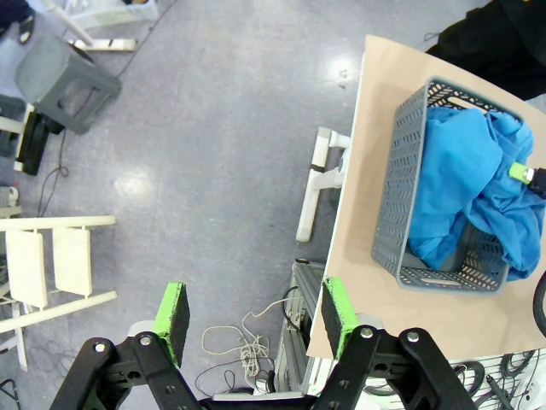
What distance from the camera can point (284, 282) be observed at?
136.8 centimetres

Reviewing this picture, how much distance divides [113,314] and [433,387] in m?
1.598

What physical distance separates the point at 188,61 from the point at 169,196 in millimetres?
634

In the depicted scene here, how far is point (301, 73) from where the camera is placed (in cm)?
133.4

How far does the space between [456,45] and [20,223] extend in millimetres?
1612

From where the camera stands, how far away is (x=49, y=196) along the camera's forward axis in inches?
51.20

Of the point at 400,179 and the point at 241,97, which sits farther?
the point at 241,97

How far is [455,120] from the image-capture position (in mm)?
333

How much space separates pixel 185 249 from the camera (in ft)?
4.394

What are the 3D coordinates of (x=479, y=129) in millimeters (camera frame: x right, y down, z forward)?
(258, -96, 317)

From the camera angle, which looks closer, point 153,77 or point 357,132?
point 357,132

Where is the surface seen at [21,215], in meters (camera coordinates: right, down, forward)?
(-1.378, 0.049, 1.292)

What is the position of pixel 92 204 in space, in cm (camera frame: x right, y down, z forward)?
(-86.8, -1.1, 131.5)

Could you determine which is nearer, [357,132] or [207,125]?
[357,132]

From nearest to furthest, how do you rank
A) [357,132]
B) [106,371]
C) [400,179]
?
[106,371]
[400,179]
[357,132]

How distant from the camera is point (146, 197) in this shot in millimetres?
1325

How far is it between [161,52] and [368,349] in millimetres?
1550

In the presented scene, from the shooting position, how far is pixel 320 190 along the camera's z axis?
4.448 ft

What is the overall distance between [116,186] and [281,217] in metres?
0.783

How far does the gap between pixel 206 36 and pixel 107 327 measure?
4.998 feet

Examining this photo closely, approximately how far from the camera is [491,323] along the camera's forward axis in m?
0.532

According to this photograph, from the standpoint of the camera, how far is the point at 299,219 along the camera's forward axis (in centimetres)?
136.4

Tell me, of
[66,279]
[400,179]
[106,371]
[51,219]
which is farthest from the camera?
[66,279]
